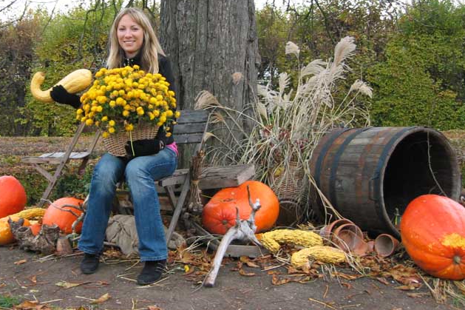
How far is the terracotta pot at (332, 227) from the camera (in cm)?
351.0
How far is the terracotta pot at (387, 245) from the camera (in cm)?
340.8
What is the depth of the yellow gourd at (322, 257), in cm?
316.6
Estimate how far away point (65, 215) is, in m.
3.811
